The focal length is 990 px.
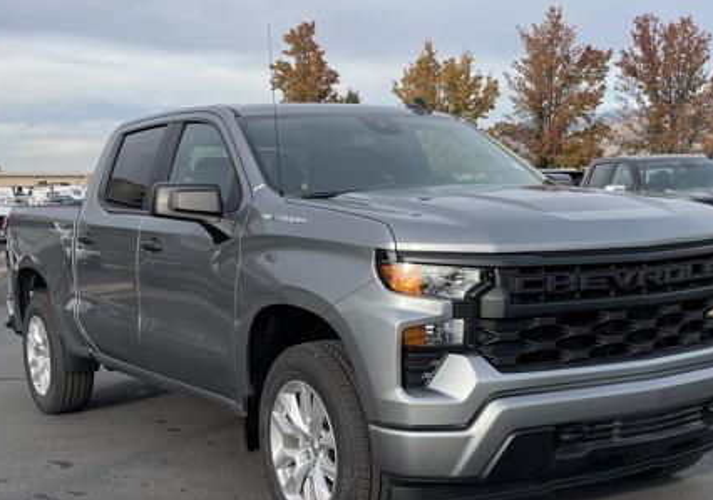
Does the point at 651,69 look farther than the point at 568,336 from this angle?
Yes

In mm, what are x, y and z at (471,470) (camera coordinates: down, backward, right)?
(784, -3515, 406)

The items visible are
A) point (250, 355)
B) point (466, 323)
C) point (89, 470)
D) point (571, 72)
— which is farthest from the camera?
point (571, 72)

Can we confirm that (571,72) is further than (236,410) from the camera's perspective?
Yes

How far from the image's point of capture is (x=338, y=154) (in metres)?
5.00

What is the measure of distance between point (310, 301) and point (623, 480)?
6.47 feet

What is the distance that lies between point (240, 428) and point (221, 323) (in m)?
1.68

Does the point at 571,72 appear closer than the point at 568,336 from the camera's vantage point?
No

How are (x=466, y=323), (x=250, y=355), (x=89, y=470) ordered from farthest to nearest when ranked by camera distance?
(x=89, y=470), (x=250, y=355), (x=466, y=323)

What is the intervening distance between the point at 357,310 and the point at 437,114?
250 centimetres

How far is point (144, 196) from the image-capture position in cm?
559

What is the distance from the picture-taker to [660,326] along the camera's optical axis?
3.95m

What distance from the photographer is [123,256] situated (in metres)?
5.55

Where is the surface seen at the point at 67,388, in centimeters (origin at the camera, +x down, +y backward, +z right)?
(93, -654, -193)

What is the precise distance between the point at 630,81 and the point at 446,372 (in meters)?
32.9

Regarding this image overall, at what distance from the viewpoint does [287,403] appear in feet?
13.7

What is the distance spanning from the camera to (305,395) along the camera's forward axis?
411 cm

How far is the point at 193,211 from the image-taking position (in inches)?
177

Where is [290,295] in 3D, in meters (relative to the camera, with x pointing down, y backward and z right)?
(0.19, -4.09, -0.27)

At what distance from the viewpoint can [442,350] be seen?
11.7ft

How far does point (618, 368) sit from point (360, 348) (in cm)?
97

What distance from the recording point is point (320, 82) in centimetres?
3789

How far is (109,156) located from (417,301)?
3.32 metres
